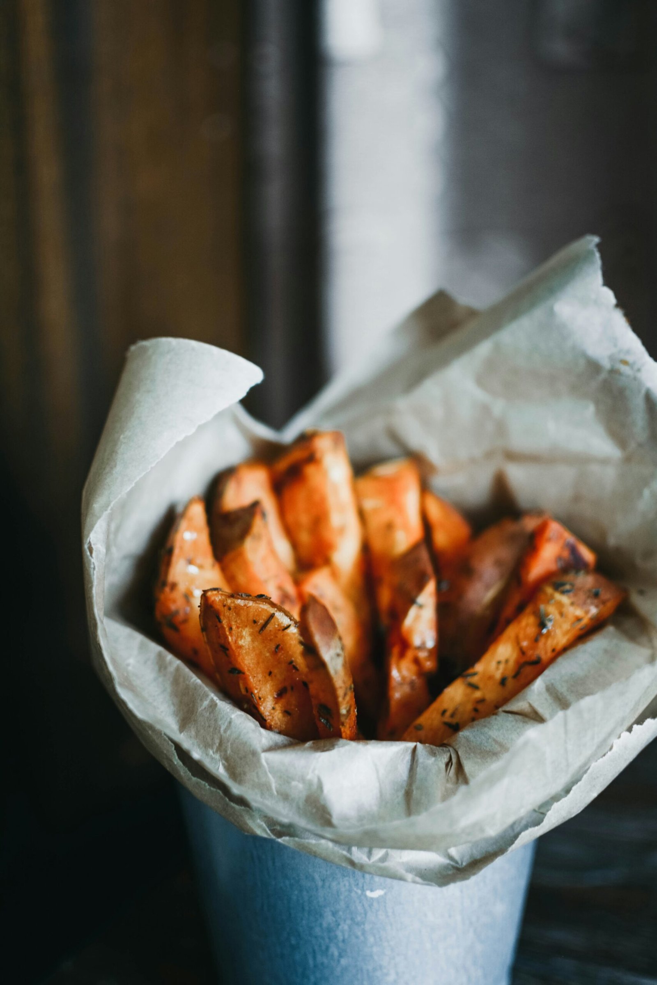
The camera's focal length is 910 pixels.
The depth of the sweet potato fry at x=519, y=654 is 23.0cm.
